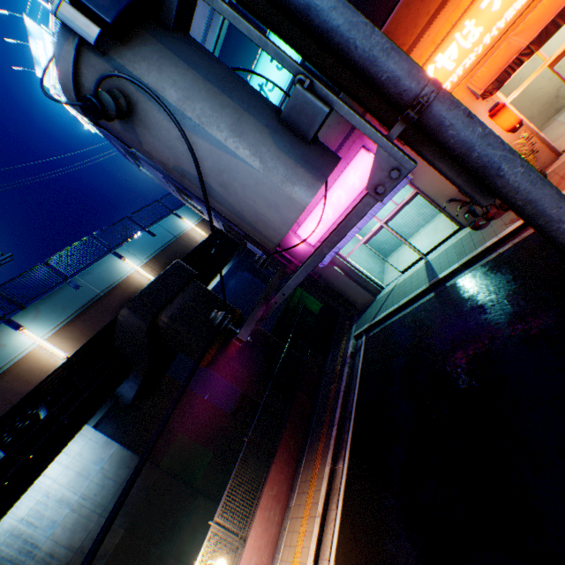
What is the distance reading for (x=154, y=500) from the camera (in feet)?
53.8

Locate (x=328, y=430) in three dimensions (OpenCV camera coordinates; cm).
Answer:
(169, 539, 1030)

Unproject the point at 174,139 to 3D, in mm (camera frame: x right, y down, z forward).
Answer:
(-626, -826, 1636)

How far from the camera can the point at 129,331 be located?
13062 millimetres

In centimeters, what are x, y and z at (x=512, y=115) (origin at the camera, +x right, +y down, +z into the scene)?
(658, -478, 808)

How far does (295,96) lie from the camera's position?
5.20ft

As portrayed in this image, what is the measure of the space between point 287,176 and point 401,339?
10.1 metres

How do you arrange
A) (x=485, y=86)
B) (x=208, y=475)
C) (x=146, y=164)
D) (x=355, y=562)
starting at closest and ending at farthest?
(x=355, y=562) → (x=485, y=86) → (x=146, y=164) → (x=208, y=475)

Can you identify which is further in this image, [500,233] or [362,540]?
[500,233]

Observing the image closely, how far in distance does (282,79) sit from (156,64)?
10.0 m

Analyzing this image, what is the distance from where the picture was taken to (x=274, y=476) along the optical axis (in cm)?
987

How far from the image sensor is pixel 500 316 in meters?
7.34

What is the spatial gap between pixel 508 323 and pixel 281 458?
8.53 meters

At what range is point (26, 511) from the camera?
1378 centimetres

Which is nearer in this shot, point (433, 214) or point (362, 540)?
point (362, 540)

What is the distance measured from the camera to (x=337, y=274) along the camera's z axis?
1370 cm

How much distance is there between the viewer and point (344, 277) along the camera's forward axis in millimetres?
13680

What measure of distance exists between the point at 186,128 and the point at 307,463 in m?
11.4

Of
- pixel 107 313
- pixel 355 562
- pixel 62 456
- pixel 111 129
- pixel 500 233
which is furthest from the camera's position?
pixel 62 456

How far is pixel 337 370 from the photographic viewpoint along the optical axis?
12.6m

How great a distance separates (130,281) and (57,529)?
503 inches

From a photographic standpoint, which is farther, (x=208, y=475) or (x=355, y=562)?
(x=208, y=475)

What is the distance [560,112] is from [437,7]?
21.9ft
